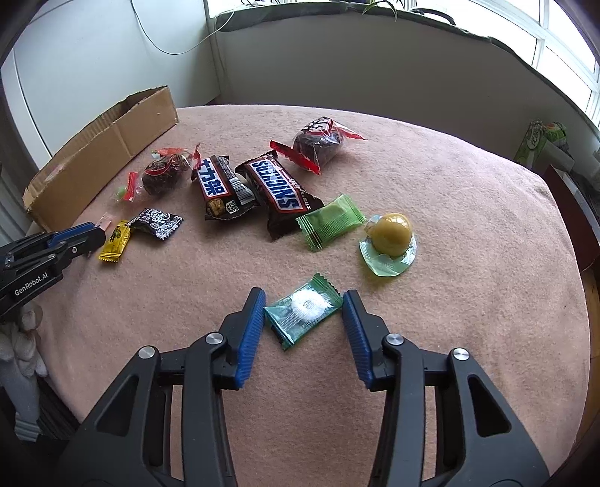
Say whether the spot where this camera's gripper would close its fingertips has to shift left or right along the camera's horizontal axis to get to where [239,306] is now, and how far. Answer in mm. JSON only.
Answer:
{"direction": "left", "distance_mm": 37}

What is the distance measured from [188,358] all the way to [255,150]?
0.202 meters

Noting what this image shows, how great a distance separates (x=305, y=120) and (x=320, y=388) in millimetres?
268

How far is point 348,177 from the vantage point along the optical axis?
0.626 feet

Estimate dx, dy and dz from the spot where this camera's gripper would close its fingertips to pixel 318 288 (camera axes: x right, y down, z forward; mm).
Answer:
(9, -7, 0)

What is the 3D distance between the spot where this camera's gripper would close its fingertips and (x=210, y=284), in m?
0.059

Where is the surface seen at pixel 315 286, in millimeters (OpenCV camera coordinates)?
(8, 28, 130)

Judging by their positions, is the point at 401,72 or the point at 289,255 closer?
the point at 289,255

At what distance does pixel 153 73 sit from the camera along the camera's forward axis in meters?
0.406

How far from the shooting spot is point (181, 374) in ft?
0.198

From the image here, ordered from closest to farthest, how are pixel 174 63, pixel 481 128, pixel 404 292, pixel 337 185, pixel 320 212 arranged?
pixel 404 292 < pixel 320 212 < pixel 337 185 < pixel 174 63 < pixel 481 128

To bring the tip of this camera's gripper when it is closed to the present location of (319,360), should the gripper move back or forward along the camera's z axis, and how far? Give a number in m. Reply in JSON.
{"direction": "back", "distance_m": 0.022}

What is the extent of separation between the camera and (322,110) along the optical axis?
0.272 m

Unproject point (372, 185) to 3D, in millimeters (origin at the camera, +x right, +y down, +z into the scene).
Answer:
(60, -43, 185)

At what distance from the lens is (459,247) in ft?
0.474

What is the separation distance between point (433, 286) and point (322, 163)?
0.133 meters

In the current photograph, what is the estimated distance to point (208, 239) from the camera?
0.157 m

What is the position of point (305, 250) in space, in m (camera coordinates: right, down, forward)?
(0.003, 0.009, 0.150)

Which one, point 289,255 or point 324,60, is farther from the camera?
point 324,60

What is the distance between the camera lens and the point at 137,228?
0.538 feet

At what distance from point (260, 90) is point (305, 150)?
0.671m

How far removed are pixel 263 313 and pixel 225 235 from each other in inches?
2.68

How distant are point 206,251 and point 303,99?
2.264 feet

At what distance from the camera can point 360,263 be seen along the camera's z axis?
0.142 m

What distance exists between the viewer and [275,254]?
0.148 meters

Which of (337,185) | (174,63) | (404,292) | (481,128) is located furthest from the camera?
(481,128)

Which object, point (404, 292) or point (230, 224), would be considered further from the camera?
point (230, 224)
